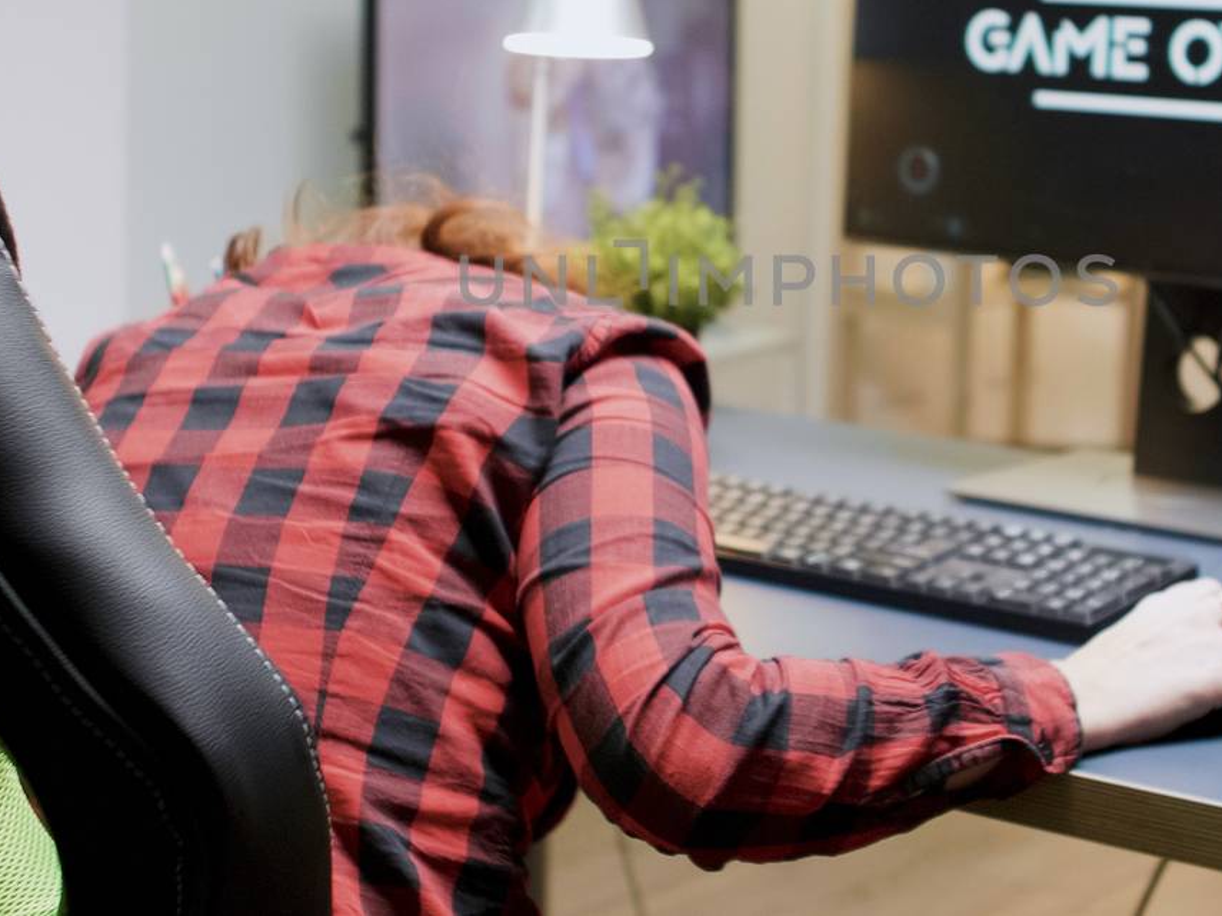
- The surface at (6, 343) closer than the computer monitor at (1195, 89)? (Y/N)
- Y
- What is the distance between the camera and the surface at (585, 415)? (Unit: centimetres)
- 210 cm.
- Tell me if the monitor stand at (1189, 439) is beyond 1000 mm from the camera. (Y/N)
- Y
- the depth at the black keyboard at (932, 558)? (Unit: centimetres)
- Roughly 238 cm from the viewpoint.
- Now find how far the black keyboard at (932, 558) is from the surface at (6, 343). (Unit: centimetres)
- About 92 cm apart.
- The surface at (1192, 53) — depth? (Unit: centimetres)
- 266 cm, roughly.
